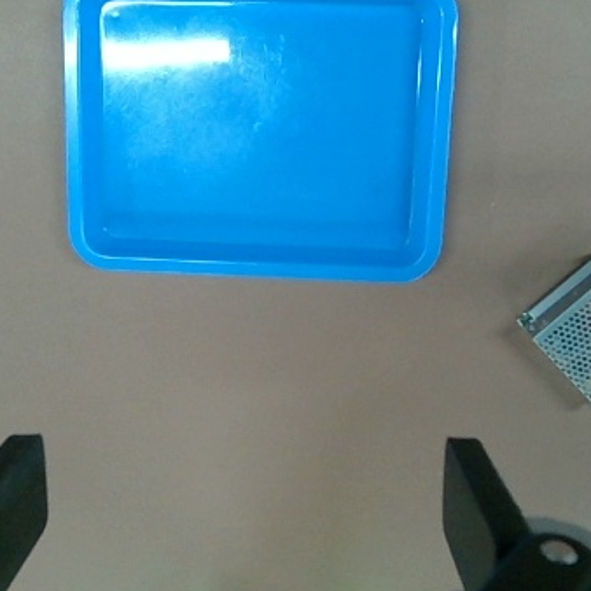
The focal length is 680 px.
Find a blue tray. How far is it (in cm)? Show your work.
Pixel: (259, 114)
Edges: (66, 114), (447, 129)
Span in pixels = sqrt((447 - 66)**2 + (129 - 114)**2) = 381 px
Real span ~ 33.2 cm
Depth = focal length * real span / span in pixels = 680 * 33.2 / 381 = 59.3 cm
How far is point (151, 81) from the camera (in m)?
0.61
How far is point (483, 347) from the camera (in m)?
0.65
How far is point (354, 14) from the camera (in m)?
0.59
